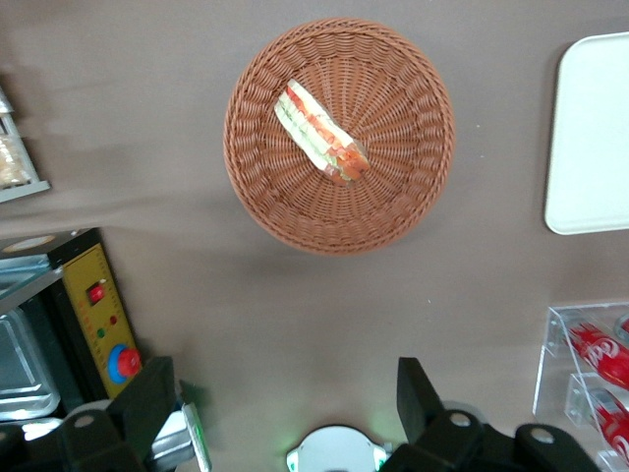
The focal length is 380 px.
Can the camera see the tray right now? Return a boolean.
True
